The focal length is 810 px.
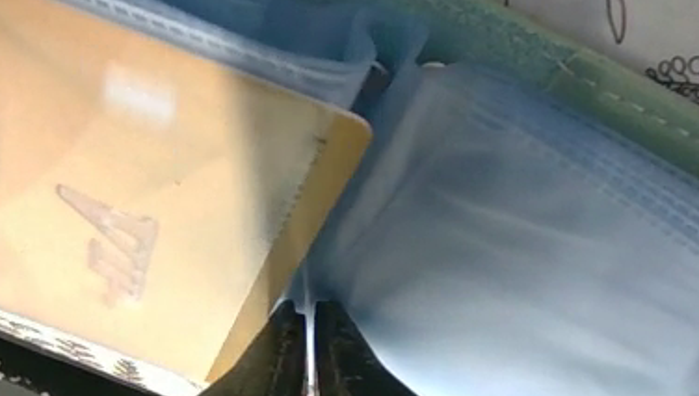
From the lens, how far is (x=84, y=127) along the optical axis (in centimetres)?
10.3

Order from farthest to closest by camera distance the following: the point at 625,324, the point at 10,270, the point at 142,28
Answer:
1. the point at 10,270
2. the point at 625,324
3. the point at 142,28

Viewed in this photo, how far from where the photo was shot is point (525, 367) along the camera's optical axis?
129mm

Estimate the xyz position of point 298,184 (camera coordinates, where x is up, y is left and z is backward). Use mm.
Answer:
(2, 7, -103)

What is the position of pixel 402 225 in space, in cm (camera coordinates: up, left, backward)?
(-0.4, -0.8, -11.8)

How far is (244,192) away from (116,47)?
25mm

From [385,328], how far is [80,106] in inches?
2.49

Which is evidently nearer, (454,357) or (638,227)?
(638,227)

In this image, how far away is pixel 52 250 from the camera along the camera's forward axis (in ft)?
0.41

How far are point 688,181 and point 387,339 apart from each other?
5.9 centimetres

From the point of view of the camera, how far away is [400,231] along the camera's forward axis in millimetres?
119

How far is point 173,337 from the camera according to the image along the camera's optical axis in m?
0.14

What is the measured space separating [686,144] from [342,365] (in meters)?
0.05

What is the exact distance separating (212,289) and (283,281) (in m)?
0.01

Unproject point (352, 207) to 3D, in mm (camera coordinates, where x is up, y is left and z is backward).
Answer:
(-1, 0, -116)

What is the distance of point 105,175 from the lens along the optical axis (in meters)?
0.11

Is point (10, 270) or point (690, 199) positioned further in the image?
point (10, 270)

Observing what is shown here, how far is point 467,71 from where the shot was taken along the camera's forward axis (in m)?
0.10

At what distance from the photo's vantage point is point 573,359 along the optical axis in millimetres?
123

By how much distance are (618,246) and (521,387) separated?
38 millimetres

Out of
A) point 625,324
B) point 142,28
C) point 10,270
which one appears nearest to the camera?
point 142,28

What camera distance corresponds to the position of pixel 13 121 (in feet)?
0.34

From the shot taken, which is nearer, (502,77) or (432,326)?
(502,77)
